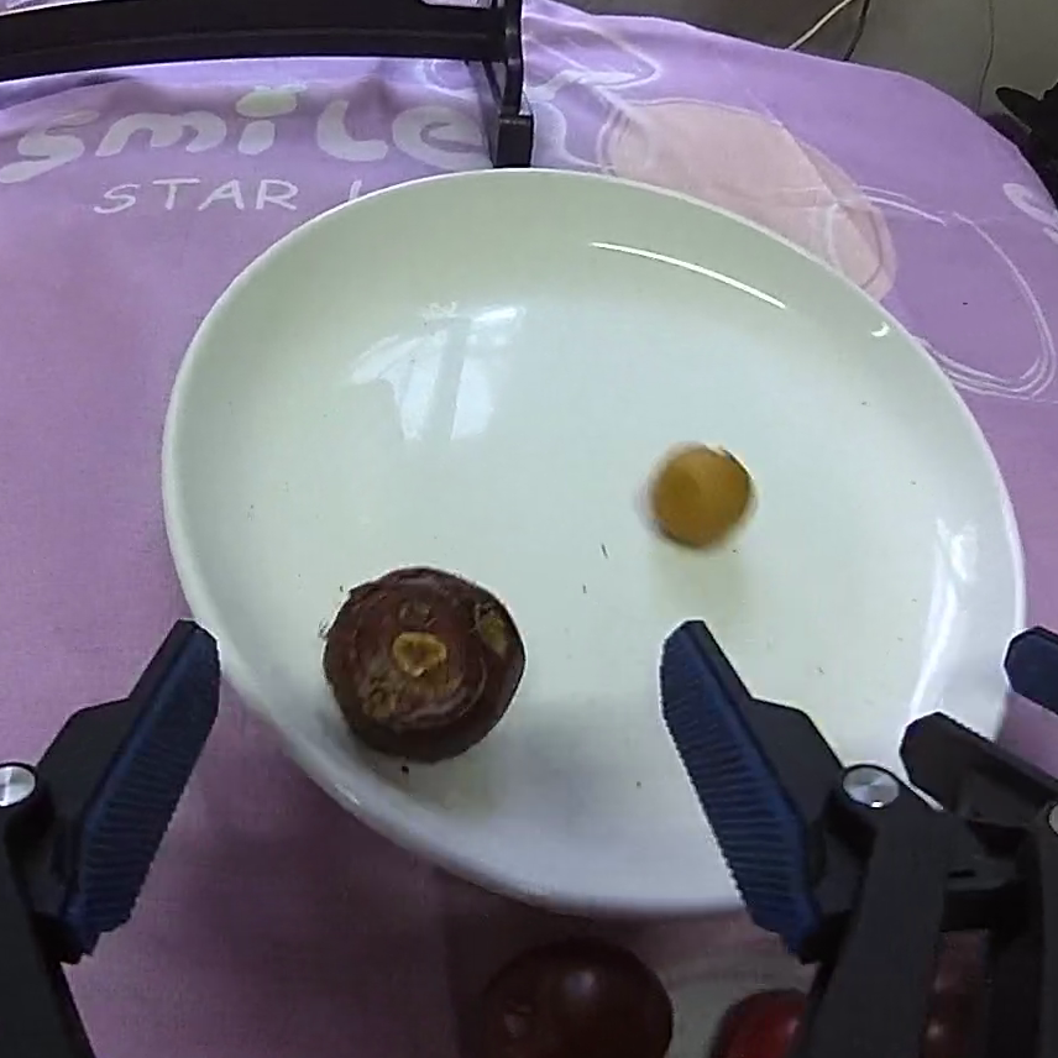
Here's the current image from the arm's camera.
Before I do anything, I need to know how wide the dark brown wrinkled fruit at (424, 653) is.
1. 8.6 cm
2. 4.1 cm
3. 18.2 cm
2. 4.1 cm
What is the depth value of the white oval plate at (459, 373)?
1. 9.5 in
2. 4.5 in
1. 9.5 in
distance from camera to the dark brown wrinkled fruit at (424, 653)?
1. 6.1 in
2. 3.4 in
1. 6.1 in
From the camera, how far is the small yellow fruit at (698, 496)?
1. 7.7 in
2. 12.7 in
1. 7.7 in
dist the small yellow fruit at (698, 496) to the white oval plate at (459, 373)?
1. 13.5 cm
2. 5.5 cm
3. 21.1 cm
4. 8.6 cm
4. 8.6 cm
